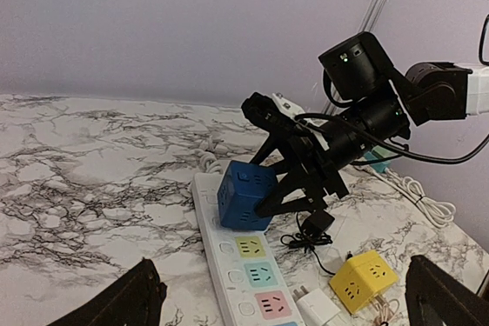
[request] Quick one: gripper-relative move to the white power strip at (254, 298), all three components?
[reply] 2.9 centimetres to the left, 19.6 centimetres down, 11.2 centimetres forward
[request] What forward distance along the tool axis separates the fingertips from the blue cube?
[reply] approximately 20.3 centimetres
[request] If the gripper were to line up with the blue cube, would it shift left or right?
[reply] left
